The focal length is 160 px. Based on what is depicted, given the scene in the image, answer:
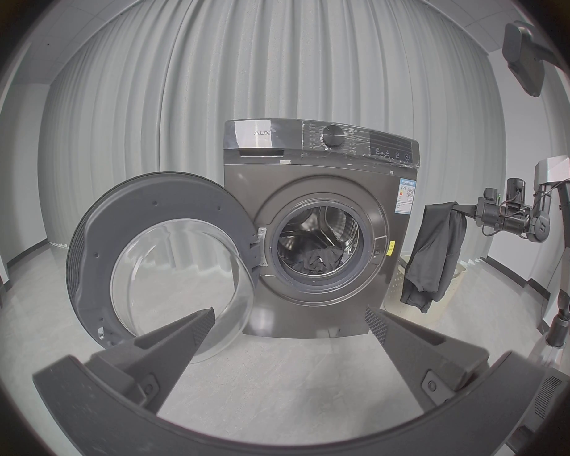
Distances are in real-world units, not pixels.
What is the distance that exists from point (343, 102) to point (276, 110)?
0.41 metres

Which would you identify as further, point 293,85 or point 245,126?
point 293,85

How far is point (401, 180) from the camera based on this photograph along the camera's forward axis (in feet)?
1.35

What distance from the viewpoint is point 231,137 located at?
0.39m

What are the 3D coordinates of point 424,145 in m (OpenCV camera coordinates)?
(0.999, -0.596, 0.833)

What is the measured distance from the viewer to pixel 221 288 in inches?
14.74

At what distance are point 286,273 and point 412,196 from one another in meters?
0.49

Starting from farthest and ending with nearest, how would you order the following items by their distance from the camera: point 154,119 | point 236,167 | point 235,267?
point 154,119 → point 236,167 → point 235,267

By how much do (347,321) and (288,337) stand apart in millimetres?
277

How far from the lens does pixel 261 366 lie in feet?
1.70

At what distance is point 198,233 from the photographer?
300 mm

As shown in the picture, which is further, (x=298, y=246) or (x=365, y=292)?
(x=298, y=246)

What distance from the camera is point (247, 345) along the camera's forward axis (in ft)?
2.00

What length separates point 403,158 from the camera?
1.260 ft

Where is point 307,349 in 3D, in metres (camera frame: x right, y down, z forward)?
(0.101, 0.542, 0.599)

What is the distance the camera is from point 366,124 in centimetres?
85.0

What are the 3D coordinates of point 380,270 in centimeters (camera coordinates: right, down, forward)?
(34.7, 15.6, 51.8)

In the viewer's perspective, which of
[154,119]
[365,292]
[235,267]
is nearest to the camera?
[235,267]

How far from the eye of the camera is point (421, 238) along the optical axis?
0.38 meters

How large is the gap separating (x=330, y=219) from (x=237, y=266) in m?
0.55

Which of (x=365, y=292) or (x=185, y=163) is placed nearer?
(x=365, y=292)

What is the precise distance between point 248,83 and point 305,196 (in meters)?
0.85

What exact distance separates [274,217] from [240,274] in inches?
7.77
